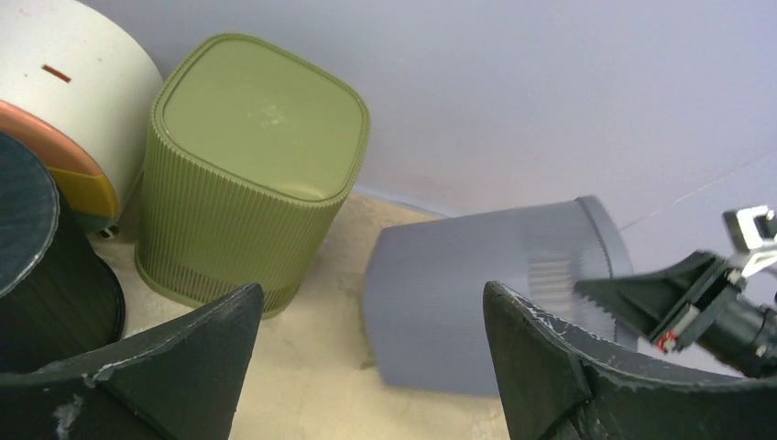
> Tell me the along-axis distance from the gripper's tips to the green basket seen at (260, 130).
In the pointing direction, the distance still to close between the jaws and the green basket seen at (260, 130) is 9.7 in.
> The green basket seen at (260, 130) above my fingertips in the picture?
Yes.
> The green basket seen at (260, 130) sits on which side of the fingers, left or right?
For alignment with the green basket seen at (260, 130), the direction of travel is left.
